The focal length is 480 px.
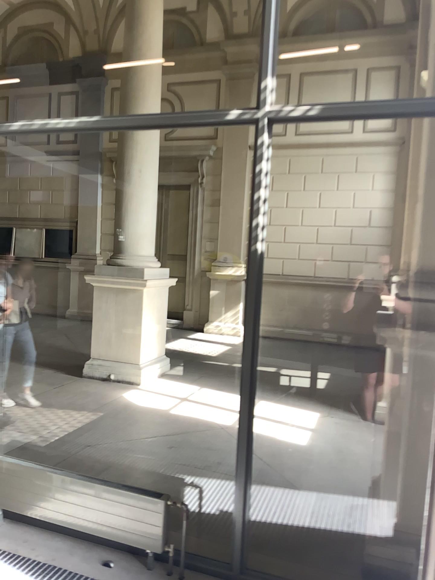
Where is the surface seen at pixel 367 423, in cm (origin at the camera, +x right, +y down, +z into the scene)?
(153, 142, 485)

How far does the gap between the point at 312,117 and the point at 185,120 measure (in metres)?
0.72

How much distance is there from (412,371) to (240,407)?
35.2 inches

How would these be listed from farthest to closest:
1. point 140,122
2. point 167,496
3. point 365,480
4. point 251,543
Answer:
point 365,480 → point 167,496 → point 251,543 → point 140,122

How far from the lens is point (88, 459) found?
145 inches

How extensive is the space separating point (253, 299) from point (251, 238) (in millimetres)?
298

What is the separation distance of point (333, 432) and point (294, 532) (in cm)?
181

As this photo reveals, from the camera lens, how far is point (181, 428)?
449 cm

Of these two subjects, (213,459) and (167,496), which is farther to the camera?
(213,459)

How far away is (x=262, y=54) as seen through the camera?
2350mm

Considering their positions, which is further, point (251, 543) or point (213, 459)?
point (213, 459)

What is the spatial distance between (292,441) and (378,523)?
1.70 metres

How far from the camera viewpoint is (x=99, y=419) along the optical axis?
4.61 metres

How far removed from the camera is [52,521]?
2682 mm

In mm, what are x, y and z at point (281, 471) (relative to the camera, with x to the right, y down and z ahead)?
(498, 1454, 3703)

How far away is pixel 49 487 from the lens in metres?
2.64

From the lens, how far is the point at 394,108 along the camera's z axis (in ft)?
6.93

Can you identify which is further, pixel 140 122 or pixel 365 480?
pixel 365 480

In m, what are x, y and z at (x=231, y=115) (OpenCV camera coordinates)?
(0.07, -0.86, 2.43)

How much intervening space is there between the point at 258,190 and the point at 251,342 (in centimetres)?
74

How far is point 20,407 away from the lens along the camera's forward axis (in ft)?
15.6

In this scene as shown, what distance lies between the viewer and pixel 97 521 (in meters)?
2.55

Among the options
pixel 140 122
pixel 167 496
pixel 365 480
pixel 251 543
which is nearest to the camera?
pixel 140 122
